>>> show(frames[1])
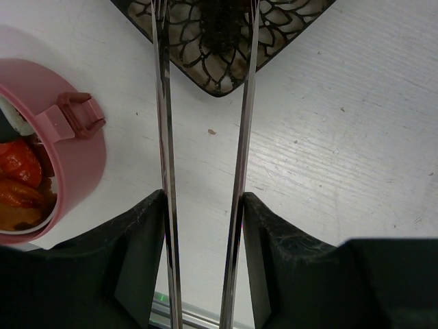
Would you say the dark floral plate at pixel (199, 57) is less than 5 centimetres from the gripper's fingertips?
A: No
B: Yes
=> A
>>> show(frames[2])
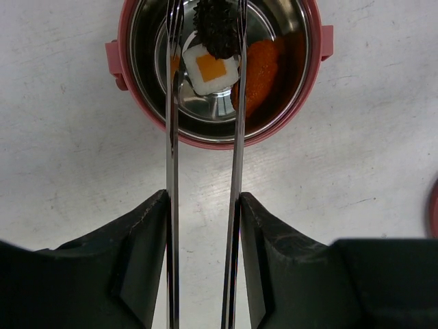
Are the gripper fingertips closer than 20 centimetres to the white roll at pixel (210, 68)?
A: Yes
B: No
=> A
